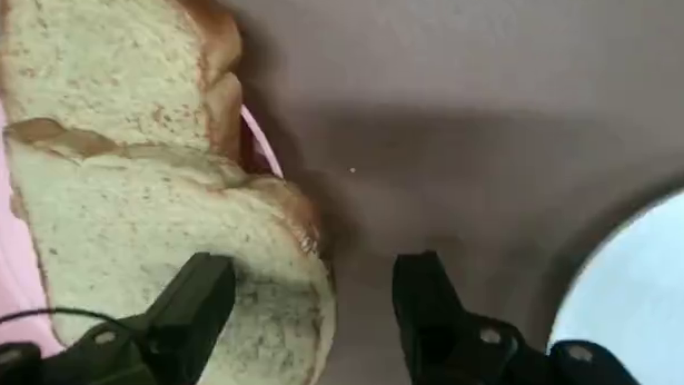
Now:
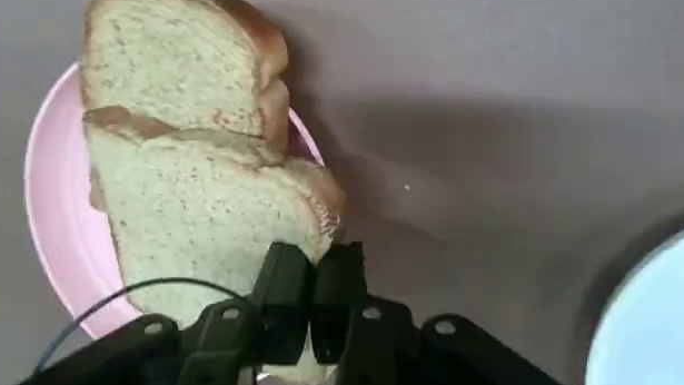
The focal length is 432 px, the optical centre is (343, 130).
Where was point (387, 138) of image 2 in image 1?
[349, 140]
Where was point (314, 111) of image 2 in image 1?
[270, 109]
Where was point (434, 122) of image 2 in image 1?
[401, 124]
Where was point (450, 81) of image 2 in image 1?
[420, 79]
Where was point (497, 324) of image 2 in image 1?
hidden
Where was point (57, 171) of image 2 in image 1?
out of view
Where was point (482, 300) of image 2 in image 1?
hidden
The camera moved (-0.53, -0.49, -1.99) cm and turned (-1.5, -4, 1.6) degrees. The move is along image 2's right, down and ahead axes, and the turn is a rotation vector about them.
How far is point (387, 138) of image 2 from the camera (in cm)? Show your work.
In image 1: (349, 140)
Lens distortion: small
Corrected for the turn = (349, 140) rotated by (1.5, 4, -1.6) degrees = (379, 128)
Parallax in y = 128 − 138 = -10 px
Pixels from centre = 128 − 130 = -2 px
Depth = (focal length × move down − pixels from centre × move ahead) ÷ parallax = (432 × (-0.49) − (-2) × (-1.99)) ÷ (-10) = (-211.68 − 3.98) ÷ (-10) = -215.66 ÷ (-10) = 21.6 cm
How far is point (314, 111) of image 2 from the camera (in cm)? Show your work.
In image 1: (270, 109)
Lens distortion: small
Corrected for the turn = (270, 109) rotated by (1.5, 4, -1.6) degrees = (300, 100)
Parallax in x = 300 − 314 = -14 px
Pixels from centre = 300 − 343 = -43 px
Depth = (focal length × move right − pixels from centre × move ahead) ÷ parallax = (432 × (-0.53) − (-43) × (-1.99)) ÷ (-14) = (-228.96 − 85.57) ÷ (-14) = -314.53 ÷ (-14) = 22.5 cm
